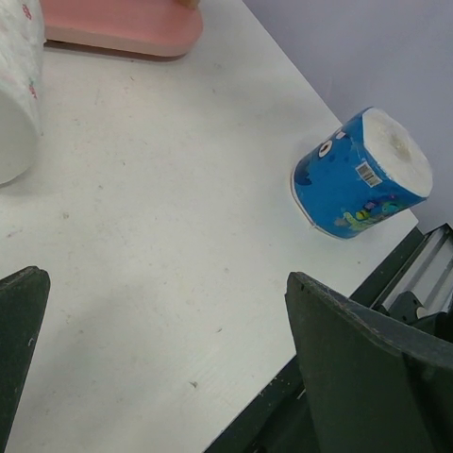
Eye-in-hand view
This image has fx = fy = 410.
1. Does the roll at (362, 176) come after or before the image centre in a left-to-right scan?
after
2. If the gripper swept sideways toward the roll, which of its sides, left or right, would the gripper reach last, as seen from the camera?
right
